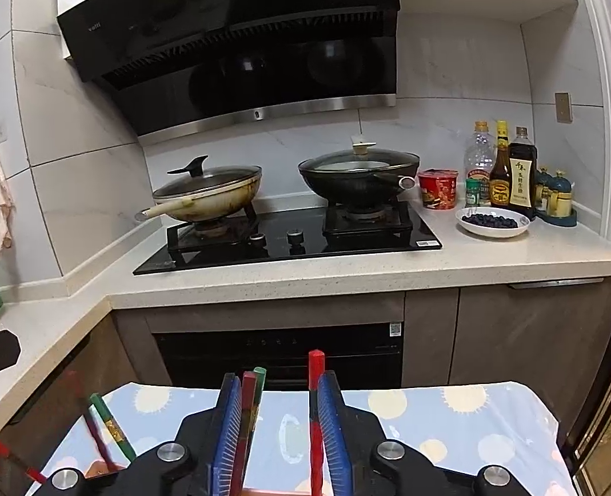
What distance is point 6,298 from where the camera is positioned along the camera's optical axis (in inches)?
30.86

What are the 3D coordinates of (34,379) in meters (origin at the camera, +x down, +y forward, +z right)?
(0.223, 0.473, -0.493)

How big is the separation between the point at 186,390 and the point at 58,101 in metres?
0.85

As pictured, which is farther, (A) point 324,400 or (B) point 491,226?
(B) point 491,226

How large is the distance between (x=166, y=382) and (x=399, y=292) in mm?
637

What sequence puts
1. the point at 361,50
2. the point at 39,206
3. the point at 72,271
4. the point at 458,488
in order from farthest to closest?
the point at 361,50 → the point at 72,271 → the point at 39,206 → the point at 458,488

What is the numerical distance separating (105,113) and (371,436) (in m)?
1.21

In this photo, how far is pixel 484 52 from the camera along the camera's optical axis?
0.99m

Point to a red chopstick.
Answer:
[315, 427]

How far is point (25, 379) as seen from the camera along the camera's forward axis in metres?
0.45

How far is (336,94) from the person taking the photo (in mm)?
1034

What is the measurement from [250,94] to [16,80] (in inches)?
27.30

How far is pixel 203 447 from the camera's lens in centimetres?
7.3

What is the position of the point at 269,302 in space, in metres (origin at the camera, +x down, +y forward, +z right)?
(0.110, 0.718, -0.073)

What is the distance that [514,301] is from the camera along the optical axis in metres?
0.67

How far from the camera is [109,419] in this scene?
196mm

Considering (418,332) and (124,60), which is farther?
(124,60)

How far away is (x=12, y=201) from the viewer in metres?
0.68
